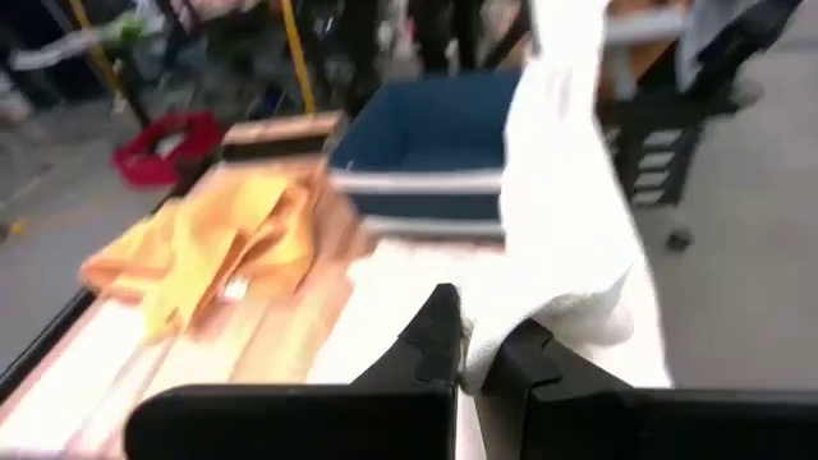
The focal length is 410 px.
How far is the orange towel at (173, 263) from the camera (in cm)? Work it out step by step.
True span ~ 35.1 cm
Edges: (95, 290), (313, 217)
Span in the image = sqrt((313 - 95)**2 + (290 - 217)**2) = 230 px
Distance = focal length * true span / span in the image = 410 * 35.1 / 230 = 62.6 cm
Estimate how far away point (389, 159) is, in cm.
69.3
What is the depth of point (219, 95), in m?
3.236
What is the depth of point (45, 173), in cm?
310.5
